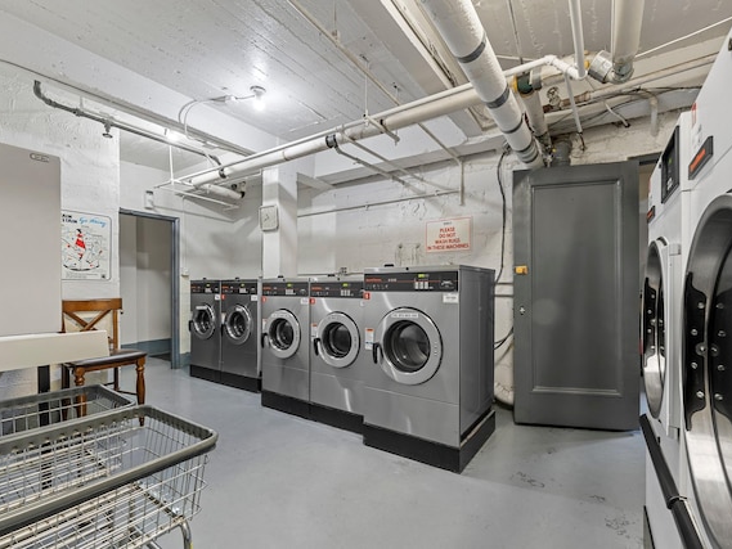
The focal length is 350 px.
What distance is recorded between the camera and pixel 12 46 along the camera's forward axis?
237cm

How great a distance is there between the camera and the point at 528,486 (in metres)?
2.10

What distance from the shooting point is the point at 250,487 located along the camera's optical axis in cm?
214

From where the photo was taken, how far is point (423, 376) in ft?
7.86

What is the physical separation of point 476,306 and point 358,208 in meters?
2.59

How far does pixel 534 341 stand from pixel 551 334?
15cm

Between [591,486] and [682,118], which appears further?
[591,486]

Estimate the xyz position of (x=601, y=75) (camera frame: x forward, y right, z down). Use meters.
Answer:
(1.88, 1.29, -1.09)

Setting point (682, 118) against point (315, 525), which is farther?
point (315, 525)

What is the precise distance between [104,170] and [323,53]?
2466mm

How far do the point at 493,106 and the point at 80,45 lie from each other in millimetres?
2934

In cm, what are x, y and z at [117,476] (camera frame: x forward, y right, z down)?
(69, -47, 38)

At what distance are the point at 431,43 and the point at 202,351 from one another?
13.9 ft

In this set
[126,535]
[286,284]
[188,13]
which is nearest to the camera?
[126,535]

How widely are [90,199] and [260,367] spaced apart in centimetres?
231

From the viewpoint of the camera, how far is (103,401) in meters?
1.30

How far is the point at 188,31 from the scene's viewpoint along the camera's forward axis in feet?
7.93

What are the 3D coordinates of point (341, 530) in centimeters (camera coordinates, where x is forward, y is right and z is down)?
(176, -12, 127)

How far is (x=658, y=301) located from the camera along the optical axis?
1.36m

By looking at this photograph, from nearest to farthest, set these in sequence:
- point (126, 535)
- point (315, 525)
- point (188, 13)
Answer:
point (126, 535) → point (315, 525) → point (188, 13)

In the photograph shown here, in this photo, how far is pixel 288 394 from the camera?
11.2 ft

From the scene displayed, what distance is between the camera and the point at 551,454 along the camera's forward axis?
2.50m

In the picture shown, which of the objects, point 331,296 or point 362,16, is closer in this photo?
point 362,16
